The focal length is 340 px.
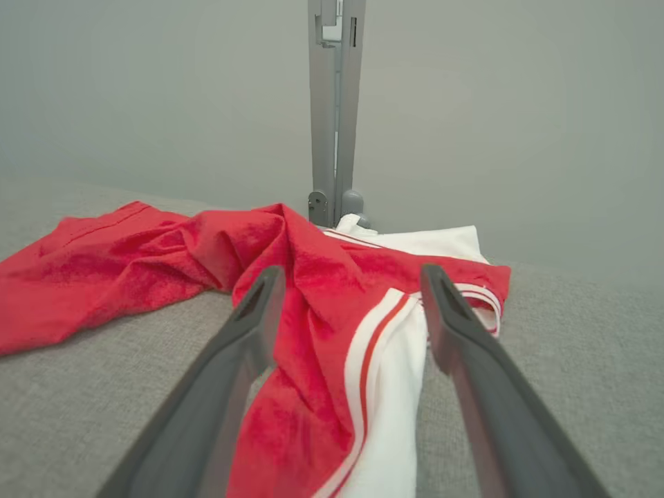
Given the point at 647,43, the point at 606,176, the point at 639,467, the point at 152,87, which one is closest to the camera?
the point at 639,467

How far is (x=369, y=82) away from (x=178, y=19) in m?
0.278

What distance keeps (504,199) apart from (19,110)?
90.2cm

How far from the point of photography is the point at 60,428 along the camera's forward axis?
16.2 centimetres

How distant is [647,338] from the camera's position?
0.727ft

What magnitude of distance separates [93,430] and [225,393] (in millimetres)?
143

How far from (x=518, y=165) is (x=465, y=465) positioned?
1.353 ft

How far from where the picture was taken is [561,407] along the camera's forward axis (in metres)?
0.180

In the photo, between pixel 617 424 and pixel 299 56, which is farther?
pixel 299 56

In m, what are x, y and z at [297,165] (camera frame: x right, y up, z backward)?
(-0.055, 0.137, -0.561)

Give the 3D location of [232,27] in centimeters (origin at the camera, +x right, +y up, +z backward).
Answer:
(-13.2, 29.7, -45.2)

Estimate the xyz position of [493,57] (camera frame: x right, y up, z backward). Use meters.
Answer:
(0.191, 0.226, -0.393)

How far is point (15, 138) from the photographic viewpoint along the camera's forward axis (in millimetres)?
715

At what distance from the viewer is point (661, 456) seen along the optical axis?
0.529 feet

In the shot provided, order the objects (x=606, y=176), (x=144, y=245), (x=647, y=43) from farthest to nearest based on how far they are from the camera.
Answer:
(x=606, y=176) → (x=647, y=43) → (x=144, y=245)

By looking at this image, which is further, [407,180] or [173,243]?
[407,180]

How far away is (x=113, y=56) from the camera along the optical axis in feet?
1.729

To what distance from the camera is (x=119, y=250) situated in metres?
0.222

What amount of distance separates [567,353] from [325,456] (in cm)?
16.4

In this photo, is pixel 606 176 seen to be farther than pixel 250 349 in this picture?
Yes

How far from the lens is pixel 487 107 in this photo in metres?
0.426

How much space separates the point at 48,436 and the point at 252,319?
15.3cm

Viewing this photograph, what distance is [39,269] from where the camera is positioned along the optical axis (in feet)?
0.705
